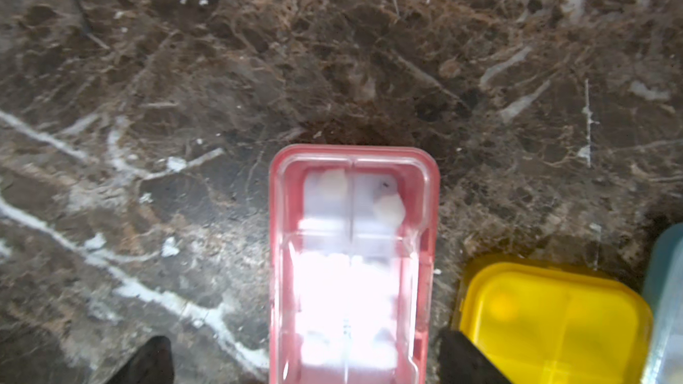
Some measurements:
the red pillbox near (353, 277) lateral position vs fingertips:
Right by 1.9 cm.
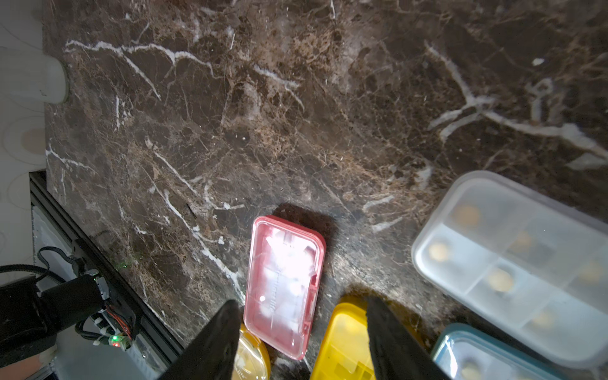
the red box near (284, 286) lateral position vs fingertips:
Left by 1.7 cm.
